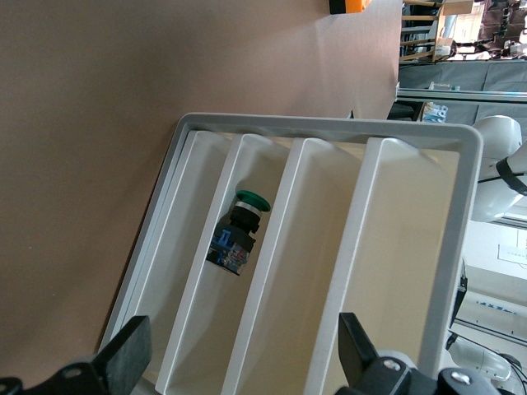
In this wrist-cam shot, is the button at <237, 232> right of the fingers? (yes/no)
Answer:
No.
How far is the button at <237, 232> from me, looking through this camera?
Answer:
Estimated at 12.0 inches.
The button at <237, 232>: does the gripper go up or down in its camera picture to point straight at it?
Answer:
Up, in its own frame.
